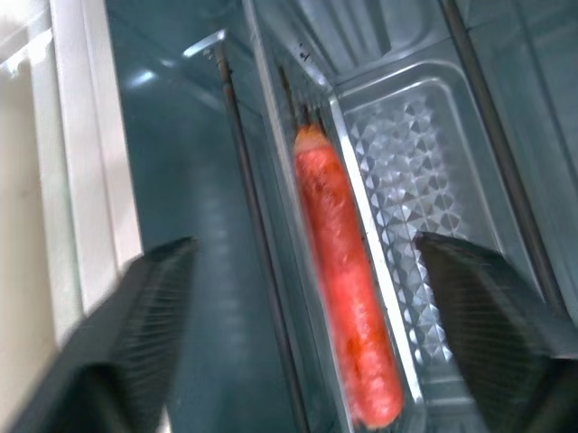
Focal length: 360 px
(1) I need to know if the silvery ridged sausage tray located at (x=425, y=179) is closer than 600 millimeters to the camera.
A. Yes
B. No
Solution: A. Yes
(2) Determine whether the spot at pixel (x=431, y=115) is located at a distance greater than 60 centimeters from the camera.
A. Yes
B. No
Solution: B. No
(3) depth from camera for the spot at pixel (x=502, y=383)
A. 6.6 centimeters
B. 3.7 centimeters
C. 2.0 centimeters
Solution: A. 6.6 centimeters
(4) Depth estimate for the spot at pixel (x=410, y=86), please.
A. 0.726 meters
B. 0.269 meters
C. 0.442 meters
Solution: B. 0.269 meters
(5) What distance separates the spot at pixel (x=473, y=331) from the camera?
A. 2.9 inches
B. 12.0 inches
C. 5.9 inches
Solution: A. 2.9 inches
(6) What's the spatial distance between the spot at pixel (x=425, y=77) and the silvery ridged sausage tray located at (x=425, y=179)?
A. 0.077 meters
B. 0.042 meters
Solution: A. 0.077 meters
